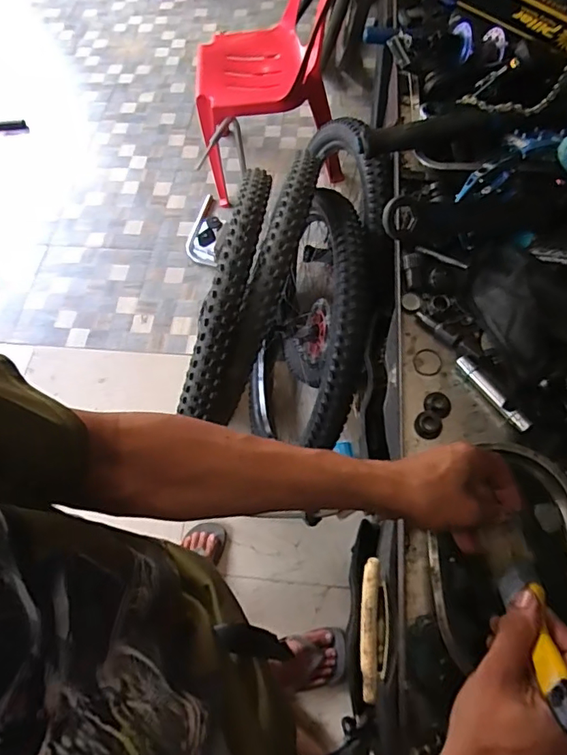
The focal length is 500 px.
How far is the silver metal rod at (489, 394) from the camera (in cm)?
58.4
